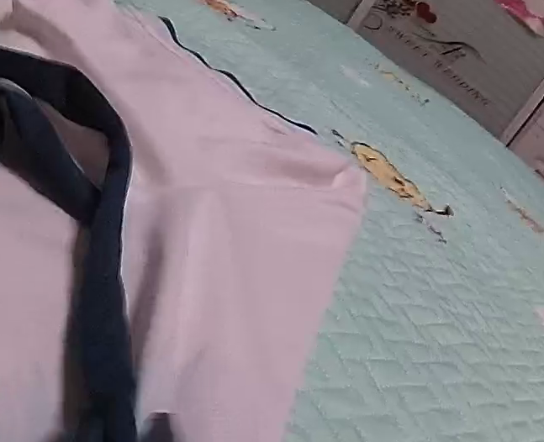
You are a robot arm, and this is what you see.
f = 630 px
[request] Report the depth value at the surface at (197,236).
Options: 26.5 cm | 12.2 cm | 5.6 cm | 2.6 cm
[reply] 26.5 cm
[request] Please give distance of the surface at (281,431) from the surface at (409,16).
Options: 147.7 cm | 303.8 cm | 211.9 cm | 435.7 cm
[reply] 211.9 cm
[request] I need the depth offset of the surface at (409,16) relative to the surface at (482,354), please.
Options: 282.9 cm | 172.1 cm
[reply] 172.1 cm
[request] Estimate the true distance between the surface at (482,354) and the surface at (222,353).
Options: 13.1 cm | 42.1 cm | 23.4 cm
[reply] 23.4 cm
